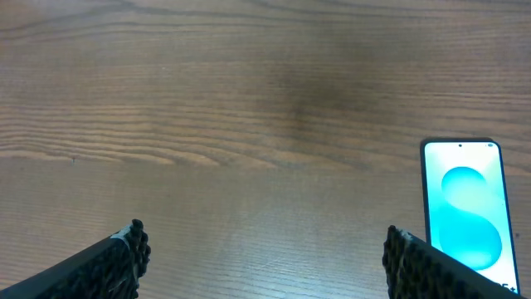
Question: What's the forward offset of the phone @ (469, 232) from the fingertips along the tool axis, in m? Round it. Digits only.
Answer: 0.13

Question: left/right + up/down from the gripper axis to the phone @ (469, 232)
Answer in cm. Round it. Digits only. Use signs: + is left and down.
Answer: -20, 12

